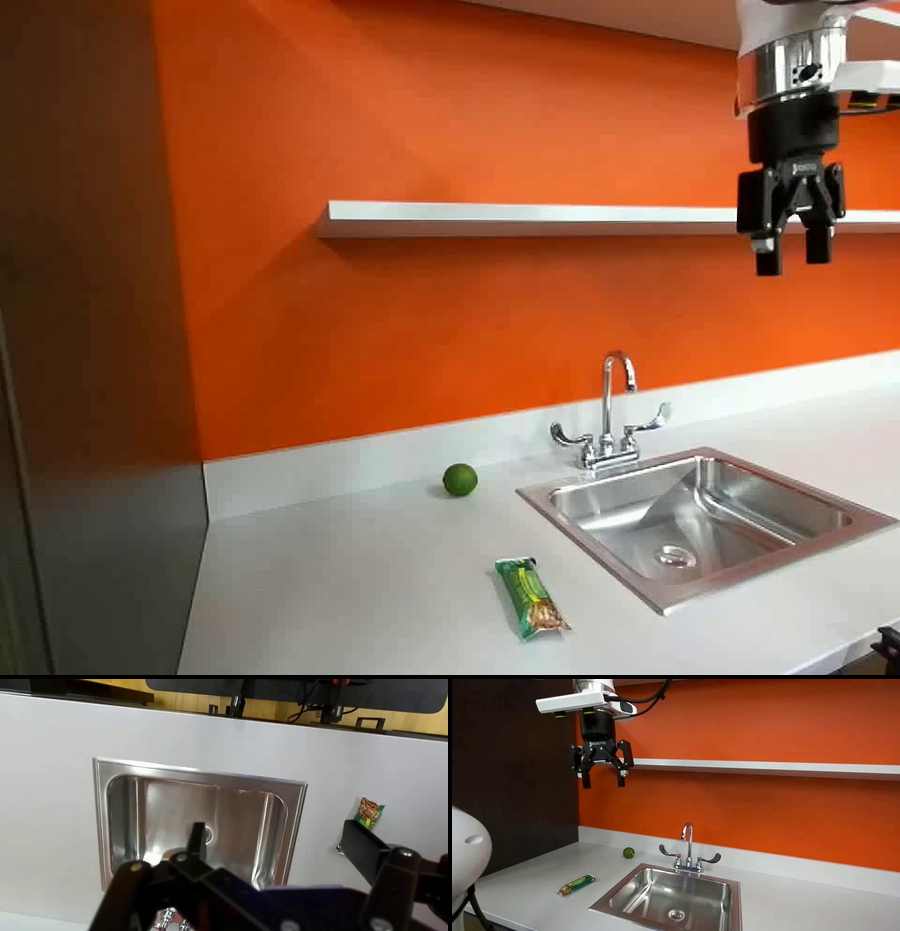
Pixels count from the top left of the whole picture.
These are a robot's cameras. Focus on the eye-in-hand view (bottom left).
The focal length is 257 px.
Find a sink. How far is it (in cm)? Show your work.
Location: (195, 776)
Endpoints: (96, 823), (295, 844)
Size in pixels = sqrt((295 - 96)^2 + (844 - 823)^2) = 200 px
Actual size: about 47.9 cm
Distance from the camera = focal length * actual size / size in pixels = 257 * 47.9 / 200 = 61.6 cm
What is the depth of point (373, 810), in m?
0.553
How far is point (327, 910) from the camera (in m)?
0.086
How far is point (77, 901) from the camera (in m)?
0.728
